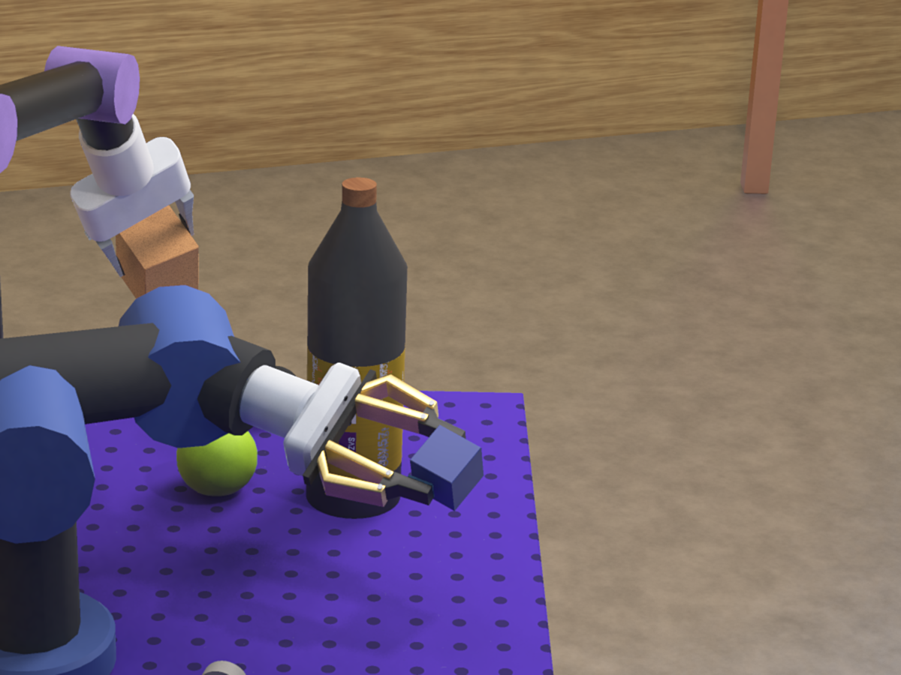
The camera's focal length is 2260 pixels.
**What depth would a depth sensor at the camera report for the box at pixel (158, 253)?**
about 7.6 feet

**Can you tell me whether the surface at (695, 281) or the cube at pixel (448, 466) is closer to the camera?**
the cube at pixel (448, 466)

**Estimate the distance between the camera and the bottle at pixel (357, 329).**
about 6.5 feet

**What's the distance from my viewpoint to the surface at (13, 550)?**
about 5.7 feet

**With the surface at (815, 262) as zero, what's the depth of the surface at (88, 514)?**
about -8.1 feet

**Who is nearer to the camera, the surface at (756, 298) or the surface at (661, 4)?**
the surface at (756, 298)

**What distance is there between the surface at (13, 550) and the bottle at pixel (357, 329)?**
about 1.3 feet

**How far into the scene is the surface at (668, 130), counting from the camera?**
about 16.9 feet

